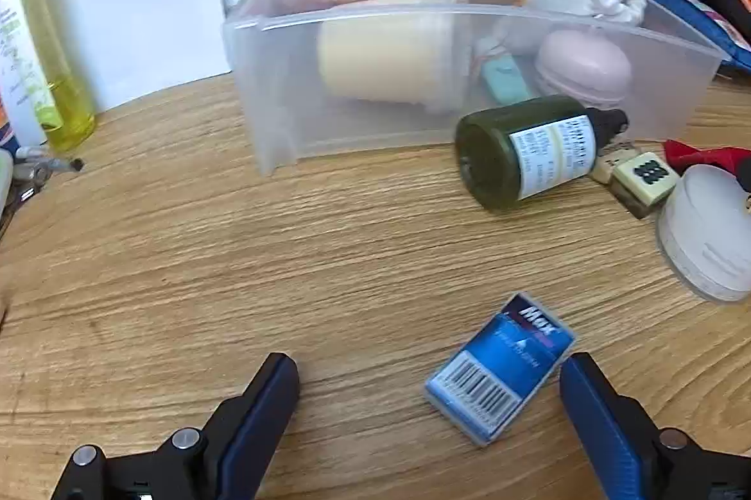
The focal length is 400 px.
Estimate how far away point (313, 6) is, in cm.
16.8
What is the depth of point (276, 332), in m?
0.130
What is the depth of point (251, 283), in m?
0.141
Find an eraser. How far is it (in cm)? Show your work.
Position in the image: (499, 370)
Edge pixels: (470, 339), (533, 395)
Apparent size = √((533 - 470)² + (395 - 339)²) = 84 px
True size ≈ 2.7 cm
Depth = focal length × true size / apparent size = 400 × 2.7 / 84 = 12.9 cm
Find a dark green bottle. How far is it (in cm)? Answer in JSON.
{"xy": [520, 150], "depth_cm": 14.0}
